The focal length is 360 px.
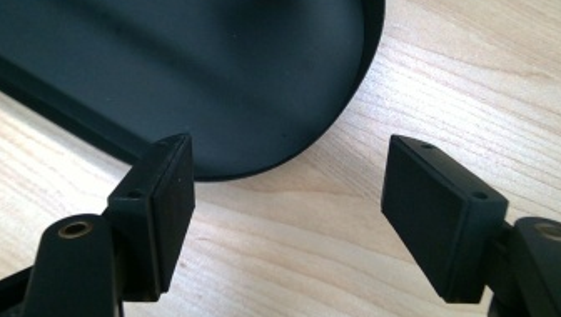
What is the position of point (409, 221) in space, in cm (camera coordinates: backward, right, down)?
(-9.9, 3.4, 1.7)

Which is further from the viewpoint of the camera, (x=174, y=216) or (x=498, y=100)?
(x=498, y=100)

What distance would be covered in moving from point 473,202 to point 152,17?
167 mm

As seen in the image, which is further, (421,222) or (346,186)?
(346,186)

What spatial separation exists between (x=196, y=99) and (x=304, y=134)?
5.6 centimetres

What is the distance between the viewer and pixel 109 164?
0.18 m

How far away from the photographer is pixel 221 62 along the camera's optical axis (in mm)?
178

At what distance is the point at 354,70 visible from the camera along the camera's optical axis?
17.9cm

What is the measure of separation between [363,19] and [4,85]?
0.19 metres

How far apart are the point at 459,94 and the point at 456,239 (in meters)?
0.12

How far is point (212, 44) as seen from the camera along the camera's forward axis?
0.18 m

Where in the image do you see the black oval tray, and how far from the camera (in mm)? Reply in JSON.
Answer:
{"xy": [373, 40], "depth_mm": 162}

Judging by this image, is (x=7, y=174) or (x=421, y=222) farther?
(x=7, y=174)

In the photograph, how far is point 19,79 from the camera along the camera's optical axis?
0.581 ft

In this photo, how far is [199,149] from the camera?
0.582ft

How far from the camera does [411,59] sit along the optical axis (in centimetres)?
18.2

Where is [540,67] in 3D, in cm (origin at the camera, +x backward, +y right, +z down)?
(-18.4, 12.7, -4.5)

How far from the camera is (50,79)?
0.582 ft
